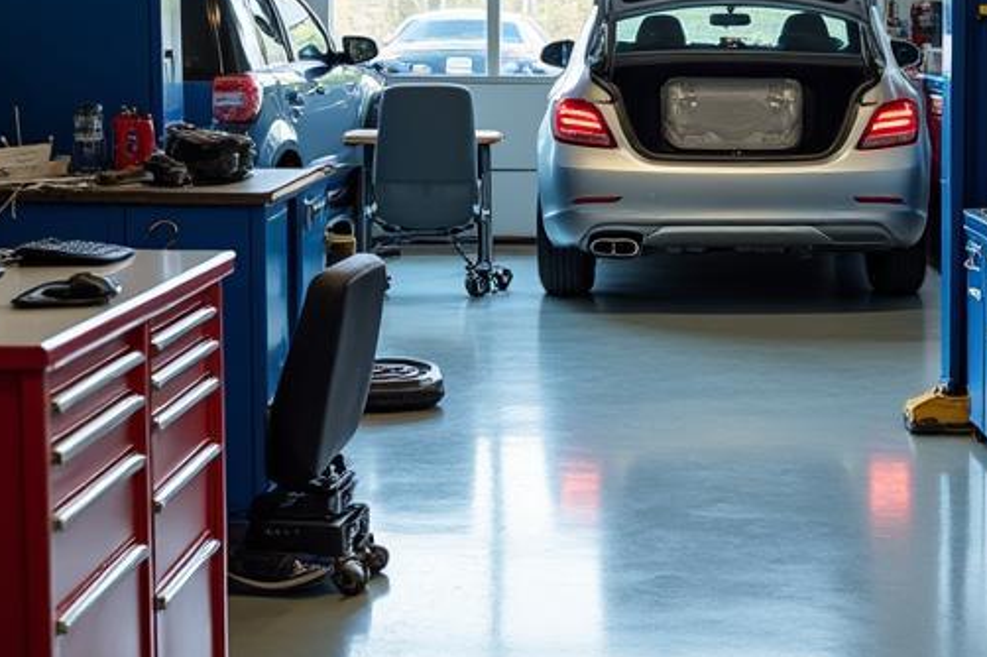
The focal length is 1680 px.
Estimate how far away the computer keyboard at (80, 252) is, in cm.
288.3
